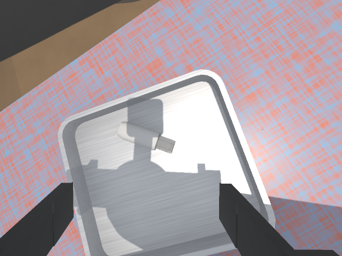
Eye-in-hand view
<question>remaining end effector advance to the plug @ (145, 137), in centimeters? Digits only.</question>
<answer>7.0</answer>
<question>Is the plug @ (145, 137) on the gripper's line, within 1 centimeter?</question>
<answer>no</answer>
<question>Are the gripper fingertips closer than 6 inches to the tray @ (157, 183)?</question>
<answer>yes</answer>
